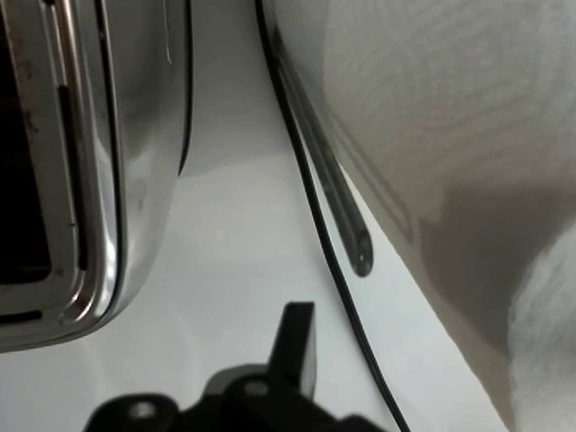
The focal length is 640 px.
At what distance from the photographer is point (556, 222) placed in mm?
132

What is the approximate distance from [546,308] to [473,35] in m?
0.079

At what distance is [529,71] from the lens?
15.6cm

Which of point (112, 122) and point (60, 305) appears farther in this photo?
point (60, 305)

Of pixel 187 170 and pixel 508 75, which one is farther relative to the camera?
pixel 187 170

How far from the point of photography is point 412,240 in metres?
0.190

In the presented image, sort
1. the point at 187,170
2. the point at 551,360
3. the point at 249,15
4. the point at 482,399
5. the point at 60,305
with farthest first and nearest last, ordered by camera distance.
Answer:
1. the point at 482,399
2. the point at 187,170
3. the point at 249,15
4. the point at 60,305
5. the point at 551,360

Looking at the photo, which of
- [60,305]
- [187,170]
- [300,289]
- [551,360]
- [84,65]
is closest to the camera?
[551,360]

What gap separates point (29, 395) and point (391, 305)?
27.3 cm

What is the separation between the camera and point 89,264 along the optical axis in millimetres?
231

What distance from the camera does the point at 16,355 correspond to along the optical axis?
46.1cm

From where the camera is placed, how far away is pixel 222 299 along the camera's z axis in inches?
18.35

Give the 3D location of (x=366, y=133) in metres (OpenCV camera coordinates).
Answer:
(0.027, -0.028, 0.217)

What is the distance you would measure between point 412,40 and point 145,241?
0.122 meters

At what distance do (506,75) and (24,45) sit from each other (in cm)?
13.6

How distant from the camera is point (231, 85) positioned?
394mm

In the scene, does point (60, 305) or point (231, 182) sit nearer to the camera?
point (60, 305)

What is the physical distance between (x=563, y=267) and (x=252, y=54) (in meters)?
0.287

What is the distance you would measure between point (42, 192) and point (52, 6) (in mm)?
59

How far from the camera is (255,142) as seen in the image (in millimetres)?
413

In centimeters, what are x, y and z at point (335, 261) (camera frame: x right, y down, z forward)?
(3.5, 3.3, 45.9)

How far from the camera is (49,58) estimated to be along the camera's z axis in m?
0.198

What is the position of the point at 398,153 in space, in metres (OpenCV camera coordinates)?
(0.034, -0.019, 0.194)
